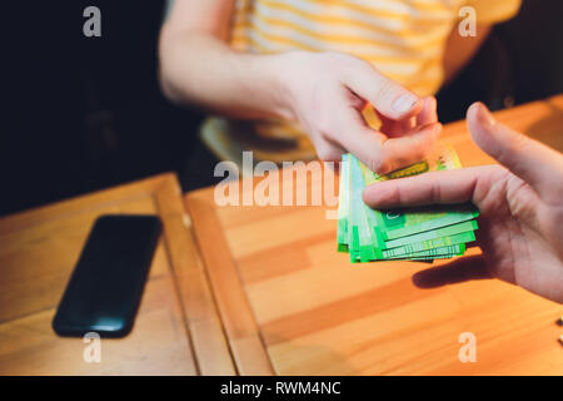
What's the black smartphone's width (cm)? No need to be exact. A grasp on the black smartphone requires a jaw opening of about 6 centimeters.
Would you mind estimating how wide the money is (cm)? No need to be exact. The money measures 7 centimeters across.
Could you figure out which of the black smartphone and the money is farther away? Of the black smartphone and the money, the one sitting further away is the black smartphone.
